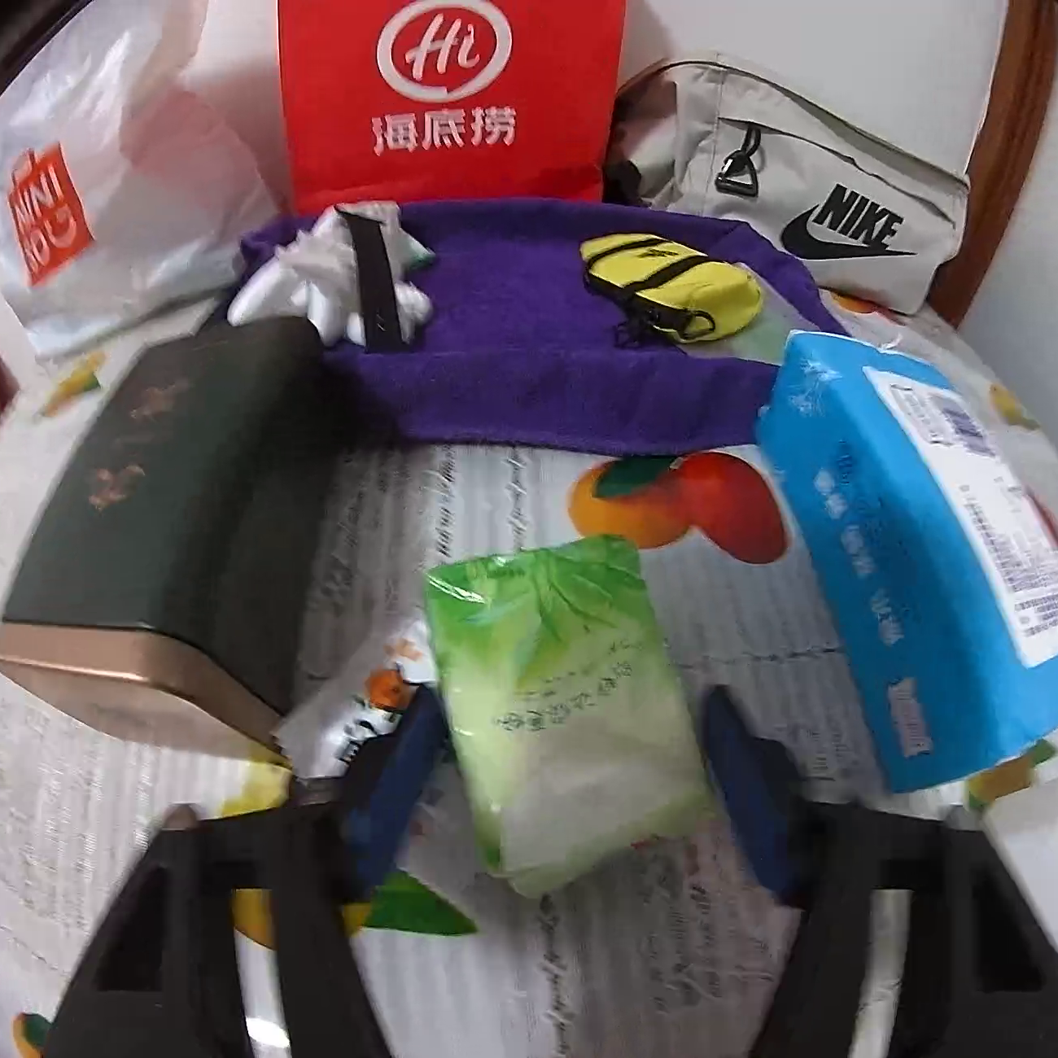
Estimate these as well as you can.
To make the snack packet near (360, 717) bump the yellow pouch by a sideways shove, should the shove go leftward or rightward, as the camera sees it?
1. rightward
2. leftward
1.
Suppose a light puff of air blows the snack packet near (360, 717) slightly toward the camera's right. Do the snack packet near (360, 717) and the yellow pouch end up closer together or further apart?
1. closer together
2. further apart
1.
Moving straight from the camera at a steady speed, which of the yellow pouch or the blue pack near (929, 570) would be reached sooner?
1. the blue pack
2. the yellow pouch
1.
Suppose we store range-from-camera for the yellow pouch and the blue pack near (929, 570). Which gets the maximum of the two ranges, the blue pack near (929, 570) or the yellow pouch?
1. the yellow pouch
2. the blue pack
1.
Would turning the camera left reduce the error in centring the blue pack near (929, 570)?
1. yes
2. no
2.
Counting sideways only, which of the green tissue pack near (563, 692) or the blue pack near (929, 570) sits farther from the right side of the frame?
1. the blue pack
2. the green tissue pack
2.
